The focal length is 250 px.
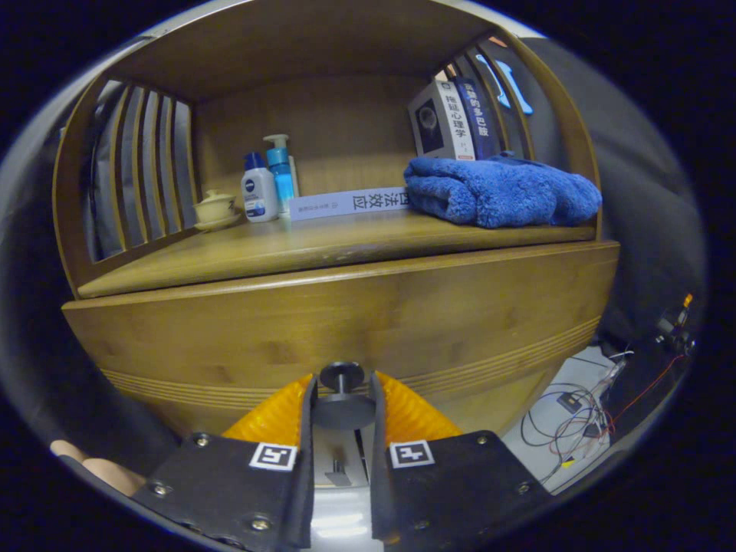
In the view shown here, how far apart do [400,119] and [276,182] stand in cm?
37.7

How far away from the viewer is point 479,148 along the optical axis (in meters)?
0.342

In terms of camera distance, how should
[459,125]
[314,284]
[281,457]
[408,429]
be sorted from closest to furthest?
[281,457]
[408,429]
[314,284]
[459,125]

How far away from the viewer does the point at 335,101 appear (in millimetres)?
493

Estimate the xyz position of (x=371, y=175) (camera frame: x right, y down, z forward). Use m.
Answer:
(0.013, -0.292, 0.589)

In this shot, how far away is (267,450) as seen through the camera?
5.9 cm

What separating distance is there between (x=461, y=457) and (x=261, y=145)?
705 mm

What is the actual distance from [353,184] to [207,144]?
42.4cm

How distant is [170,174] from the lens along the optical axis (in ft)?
1.190

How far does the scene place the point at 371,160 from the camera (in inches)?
22.57

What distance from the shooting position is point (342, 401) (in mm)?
111

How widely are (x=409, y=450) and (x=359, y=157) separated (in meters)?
0.648

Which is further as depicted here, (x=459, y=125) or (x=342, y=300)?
(x=459, y=125)

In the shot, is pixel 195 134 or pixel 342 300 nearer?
pixel 342 300

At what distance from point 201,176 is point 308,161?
0.294m

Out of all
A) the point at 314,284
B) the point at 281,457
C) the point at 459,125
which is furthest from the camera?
the point at 459,125

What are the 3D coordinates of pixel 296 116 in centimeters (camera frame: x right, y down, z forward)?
(-16.9, -46.8, 49.7)

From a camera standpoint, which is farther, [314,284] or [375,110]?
[375,110]

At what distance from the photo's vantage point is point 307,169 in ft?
1.841

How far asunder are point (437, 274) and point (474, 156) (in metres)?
0.336

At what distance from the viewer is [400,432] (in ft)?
0.263

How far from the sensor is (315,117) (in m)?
0.506

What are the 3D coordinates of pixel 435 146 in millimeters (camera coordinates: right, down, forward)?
(134, -283, 409)
